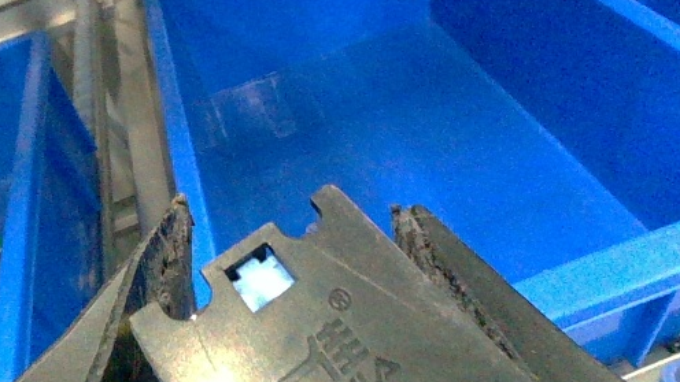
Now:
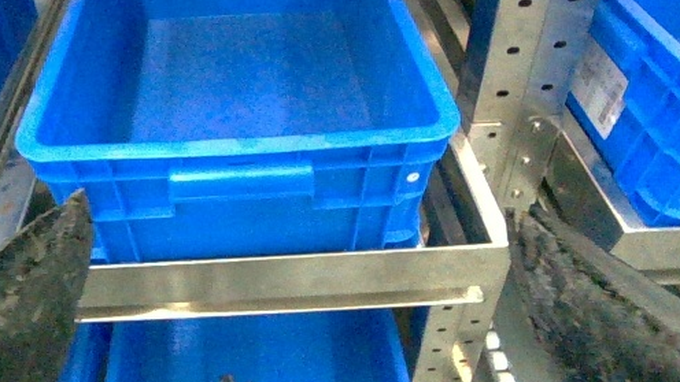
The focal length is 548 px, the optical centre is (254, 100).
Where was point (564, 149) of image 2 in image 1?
out of view
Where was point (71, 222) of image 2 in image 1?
on the gripper
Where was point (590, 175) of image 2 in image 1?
out of view
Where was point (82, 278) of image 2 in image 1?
on the gripper
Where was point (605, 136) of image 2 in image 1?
out of view
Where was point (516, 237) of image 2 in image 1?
on the gripper
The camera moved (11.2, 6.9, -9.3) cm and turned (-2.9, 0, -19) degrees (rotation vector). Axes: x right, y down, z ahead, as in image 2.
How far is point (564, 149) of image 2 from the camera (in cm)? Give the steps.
In image 1: out of view, so can't triangulate
Depth by eye ≈ 54.9 cm
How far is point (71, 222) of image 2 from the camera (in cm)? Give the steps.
In image 1: it moves with the camera, so can't triangulate
Depth by eye ≈ 8.9 cm
